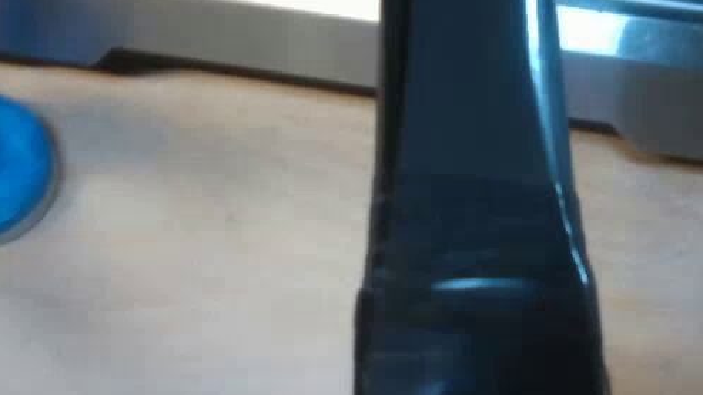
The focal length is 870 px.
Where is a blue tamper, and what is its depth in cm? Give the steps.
Position in the image: (19, 166)
Endpoints: (29, 107), (29, 230)
Apparent span = 230 - 107 = 123 px
True span ≈ 4.0 cm
Distance from the camera = focal length × true span / apparent span = 870 × 4.0 / 123 = 28.3 cm
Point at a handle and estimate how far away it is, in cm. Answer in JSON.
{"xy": [475, 208], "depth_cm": 9.5}
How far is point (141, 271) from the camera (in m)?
0.275
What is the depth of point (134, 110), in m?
0.292
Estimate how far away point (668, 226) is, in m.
0.278
